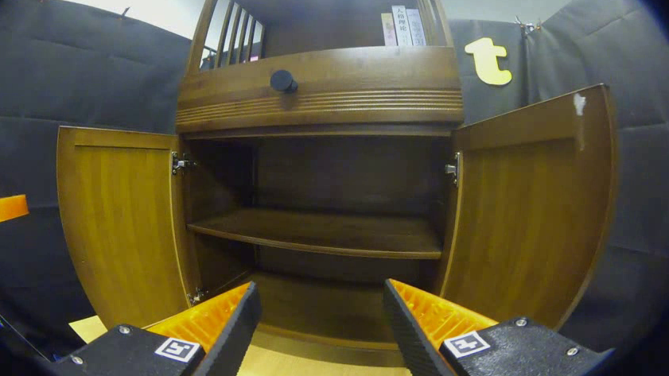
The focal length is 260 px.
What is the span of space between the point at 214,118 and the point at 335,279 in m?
0.639

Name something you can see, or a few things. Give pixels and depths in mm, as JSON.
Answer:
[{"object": "upper-shelf books", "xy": [405, 26], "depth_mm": 532}]

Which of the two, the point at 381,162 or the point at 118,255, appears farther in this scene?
the point at 381,162

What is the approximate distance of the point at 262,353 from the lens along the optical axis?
47.6 cm

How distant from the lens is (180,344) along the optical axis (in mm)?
63

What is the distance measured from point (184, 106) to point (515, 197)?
1.882 feet

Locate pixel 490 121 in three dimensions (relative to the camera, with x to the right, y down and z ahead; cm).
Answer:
(17.0, -7.8, 22.9)

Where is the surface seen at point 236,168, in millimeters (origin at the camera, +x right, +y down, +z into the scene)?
(-273, -58, 673)

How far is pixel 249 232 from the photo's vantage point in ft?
1.557

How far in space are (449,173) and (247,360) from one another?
628 millimetres

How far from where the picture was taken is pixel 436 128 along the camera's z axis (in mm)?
344

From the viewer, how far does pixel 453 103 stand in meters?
0.325

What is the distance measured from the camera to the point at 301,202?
75.0 cm

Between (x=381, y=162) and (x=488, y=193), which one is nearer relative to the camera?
(x=488, y=193)

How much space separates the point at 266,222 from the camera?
561mm

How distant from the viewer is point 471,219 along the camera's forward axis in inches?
11.48

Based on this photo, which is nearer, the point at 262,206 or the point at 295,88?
the point at 295,88

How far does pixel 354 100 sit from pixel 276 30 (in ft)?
2.014
